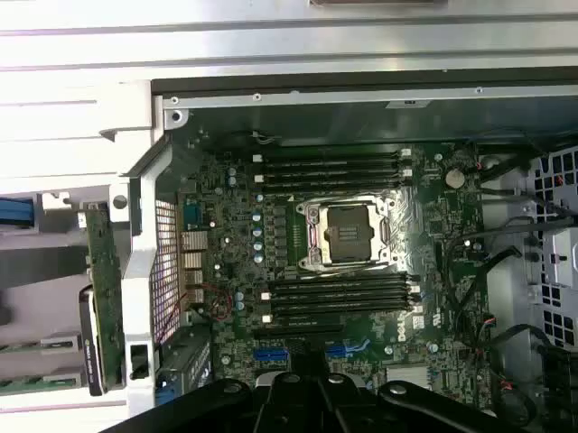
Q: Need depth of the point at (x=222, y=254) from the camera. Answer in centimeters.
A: About 35.9 centimeters.
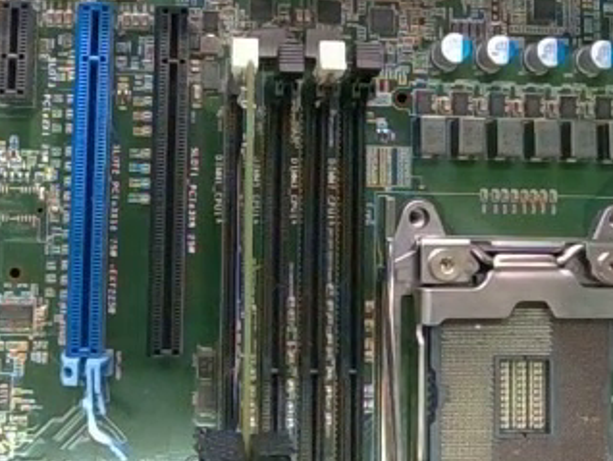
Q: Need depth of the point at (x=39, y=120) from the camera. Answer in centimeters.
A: About 19.4 centimeters.
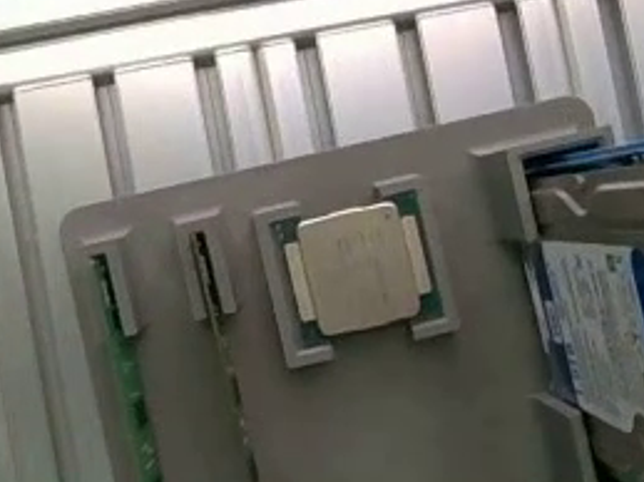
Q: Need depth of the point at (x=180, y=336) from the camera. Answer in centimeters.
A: About 36.9 centimeters.
